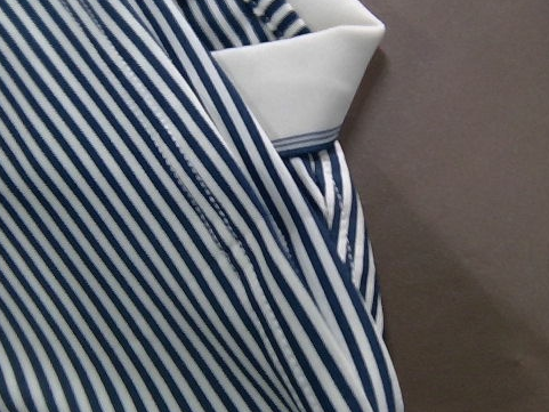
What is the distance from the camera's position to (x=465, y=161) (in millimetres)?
177

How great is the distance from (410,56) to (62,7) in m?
0.13

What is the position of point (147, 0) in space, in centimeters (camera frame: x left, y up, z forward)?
(4.5, 7.3, 19.3)

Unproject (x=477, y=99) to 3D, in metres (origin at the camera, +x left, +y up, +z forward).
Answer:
(-0.070, 0.036, 0.179)

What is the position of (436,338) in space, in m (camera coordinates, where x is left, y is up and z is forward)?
(-0.054, -0.044, 0.172)

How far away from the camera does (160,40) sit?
7.52 inches

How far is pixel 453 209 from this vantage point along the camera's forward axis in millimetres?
176

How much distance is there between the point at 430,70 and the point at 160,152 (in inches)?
3.82

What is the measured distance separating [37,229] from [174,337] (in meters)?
0.06

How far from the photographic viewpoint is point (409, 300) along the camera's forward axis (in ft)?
0.57

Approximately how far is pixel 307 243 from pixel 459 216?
0.05 meters

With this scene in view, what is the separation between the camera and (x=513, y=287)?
0.17 m

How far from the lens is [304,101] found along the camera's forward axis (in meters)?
0.18

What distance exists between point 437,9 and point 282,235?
0.10 meters

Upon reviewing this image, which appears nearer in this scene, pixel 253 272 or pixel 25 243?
pixel 253 272

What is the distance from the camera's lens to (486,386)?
0.17 metres

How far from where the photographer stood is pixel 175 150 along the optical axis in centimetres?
17.7

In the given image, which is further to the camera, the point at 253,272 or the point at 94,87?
the point at 94,87

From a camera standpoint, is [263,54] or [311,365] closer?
[311,365]

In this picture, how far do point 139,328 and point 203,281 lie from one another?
0.03 m

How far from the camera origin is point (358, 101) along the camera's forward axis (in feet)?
0.61
